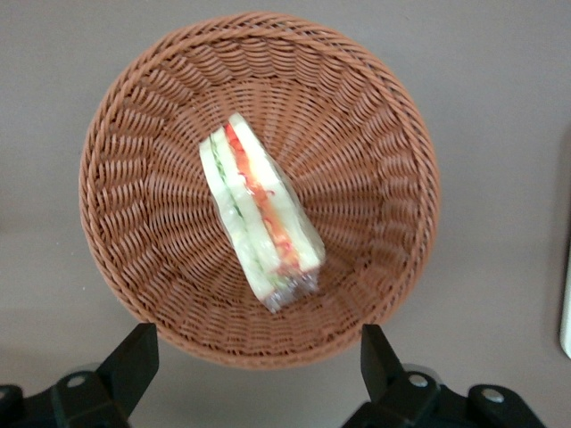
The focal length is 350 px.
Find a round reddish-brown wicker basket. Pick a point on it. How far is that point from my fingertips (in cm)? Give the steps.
Where the fingertips would meet: pixel (262, 329), depth ≈ 16.3 cm
Round reddish-brown wicker basket: pixel (153, 116), depth ≈ 29.5 cm
Forward = object depth − fingertip depth = 29.5 − 16.3 = 13.2 cm
Right of the fingertips ≈ -10.3 cm
Down from the fingertips ≈ -14.0 cm
Total distance = √(forward² + right² + down²) = √(13.2² + (-10.3)² + (-14.0)²) = 21.8 cm
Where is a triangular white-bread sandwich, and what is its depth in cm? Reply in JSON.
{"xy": [260, 209], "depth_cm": 23.7}
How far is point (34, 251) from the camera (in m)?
0.349
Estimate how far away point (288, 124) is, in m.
0.302
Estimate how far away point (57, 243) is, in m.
0.347
